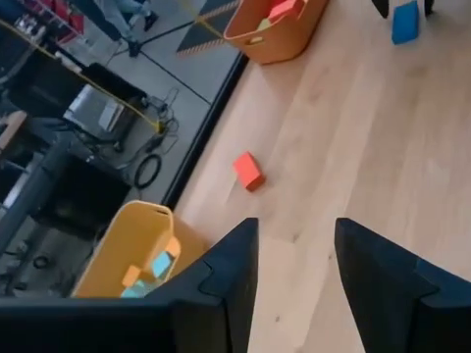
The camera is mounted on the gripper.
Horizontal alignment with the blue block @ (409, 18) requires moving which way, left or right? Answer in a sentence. For alignment with the blue block @ (409, 18), the direction of travel is right.
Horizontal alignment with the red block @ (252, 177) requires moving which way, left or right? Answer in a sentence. For alignment with the red block @ (252, 177), the direction of travel is left.
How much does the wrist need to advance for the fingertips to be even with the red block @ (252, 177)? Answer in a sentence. In the pointing direction, the distance still to close between the jaws and the red block @ (252, 177) is 31.8 cm.
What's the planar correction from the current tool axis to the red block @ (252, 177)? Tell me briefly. The gripper should go 2.8 cm left and 9.3 cm down.
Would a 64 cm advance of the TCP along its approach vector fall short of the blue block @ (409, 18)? no
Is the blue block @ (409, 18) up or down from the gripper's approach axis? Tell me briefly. The gripper should go up.
